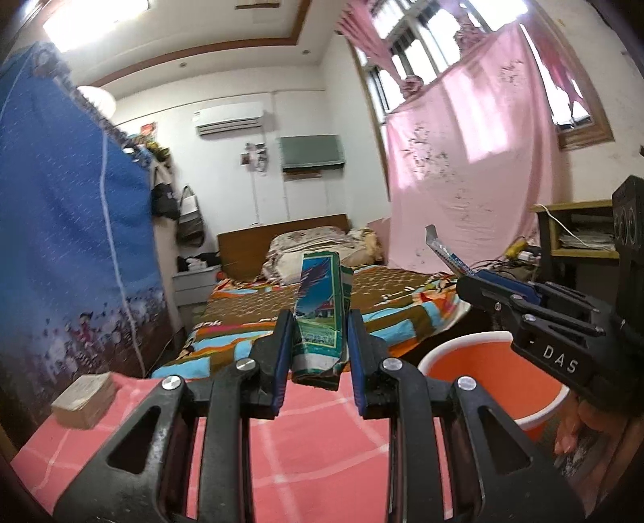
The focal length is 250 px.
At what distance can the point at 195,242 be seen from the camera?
2379mm

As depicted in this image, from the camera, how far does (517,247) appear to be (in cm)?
72.6

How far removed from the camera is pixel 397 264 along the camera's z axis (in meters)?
1.786

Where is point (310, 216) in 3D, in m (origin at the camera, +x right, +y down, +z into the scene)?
(-0.074, -0.448, 2.730)

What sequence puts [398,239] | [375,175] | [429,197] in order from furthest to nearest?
[375,175], [398,239], [429,197]

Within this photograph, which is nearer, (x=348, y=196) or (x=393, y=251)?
(x=393, y=251)

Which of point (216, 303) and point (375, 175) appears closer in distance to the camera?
point (216, 303)

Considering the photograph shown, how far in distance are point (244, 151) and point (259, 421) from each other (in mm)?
2772

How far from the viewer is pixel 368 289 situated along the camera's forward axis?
1346mm

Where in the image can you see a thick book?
(85, 398)

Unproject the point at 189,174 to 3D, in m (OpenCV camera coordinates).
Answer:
(-1.422, -0.908, 2.381)

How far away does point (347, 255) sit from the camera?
2168 mm

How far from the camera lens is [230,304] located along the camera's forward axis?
1498 millimetres

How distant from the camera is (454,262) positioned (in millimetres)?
156

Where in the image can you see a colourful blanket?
[396, 305]

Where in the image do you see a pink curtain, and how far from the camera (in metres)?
(463, 181), 1.171 metres

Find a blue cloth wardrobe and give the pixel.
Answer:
(60, 262)

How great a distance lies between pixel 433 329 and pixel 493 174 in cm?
86.4

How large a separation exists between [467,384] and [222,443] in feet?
0.241

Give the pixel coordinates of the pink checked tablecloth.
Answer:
[314, 447]

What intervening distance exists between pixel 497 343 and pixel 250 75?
3507mm

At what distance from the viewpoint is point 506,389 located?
13.15 inches
